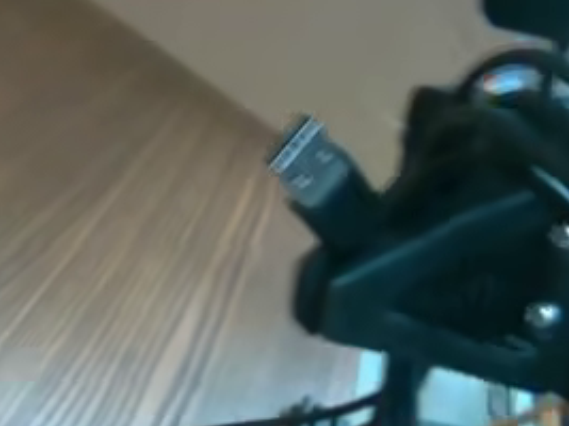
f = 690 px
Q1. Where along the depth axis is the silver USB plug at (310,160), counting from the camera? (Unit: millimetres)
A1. about 149 mm

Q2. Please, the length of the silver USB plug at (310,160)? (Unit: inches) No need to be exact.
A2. about 1 in

